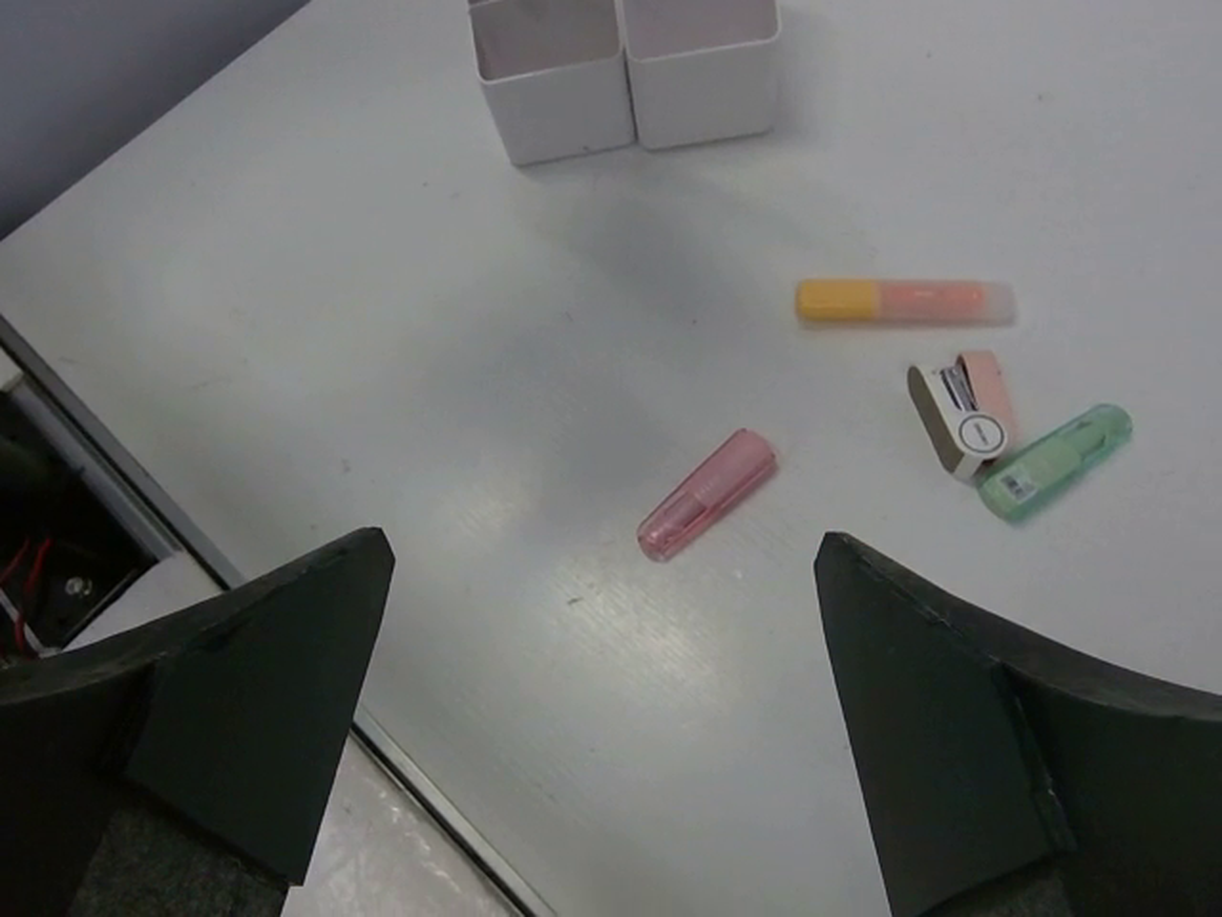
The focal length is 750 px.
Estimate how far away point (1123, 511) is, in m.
0.36
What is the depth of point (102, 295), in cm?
53.3
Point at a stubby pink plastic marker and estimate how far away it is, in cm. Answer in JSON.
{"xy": [739, 467], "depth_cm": 38.8}
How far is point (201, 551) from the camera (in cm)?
42.9
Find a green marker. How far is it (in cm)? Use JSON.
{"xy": [1037, 476], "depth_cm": 36.2}
